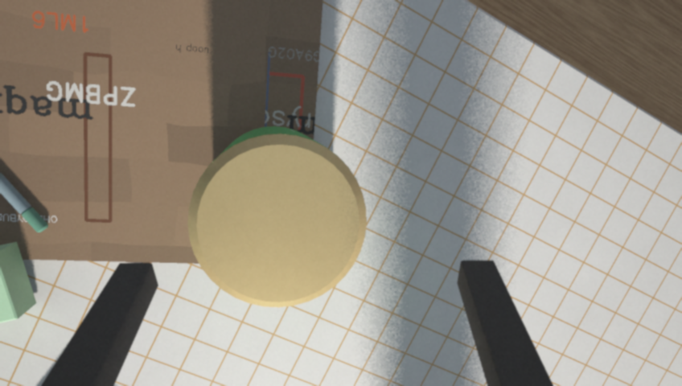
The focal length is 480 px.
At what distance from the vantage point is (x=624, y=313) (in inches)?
14.32

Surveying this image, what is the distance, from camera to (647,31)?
1.020 m

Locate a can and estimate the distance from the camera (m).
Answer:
(277, 219), 0.195 m

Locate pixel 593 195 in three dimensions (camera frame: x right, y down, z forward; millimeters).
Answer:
(180, 2, 343)

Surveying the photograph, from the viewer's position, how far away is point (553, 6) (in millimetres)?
978

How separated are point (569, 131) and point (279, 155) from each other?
0.233m

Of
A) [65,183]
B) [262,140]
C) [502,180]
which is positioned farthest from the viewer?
[502,180]

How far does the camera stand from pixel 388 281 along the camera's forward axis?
32.9cm

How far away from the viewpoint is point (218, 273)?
19.5 cm

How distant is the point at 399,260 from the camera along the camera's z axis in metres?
0.328

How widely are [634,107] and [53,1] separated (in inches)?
14.80

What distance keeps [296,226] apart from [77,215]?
16.6 cm

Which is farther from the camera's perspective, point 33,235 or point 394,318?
point 394,318

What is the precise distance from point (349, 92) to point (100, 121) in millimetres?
150

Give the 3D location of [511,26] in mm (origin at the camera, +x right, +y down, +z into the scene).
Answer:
(345, -338, 971)

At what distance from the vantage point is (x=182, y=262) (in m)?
0.302

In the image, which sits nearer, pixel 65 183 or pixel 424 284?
pixel 65 183

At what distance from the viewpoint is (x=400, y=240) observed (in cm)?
32.6
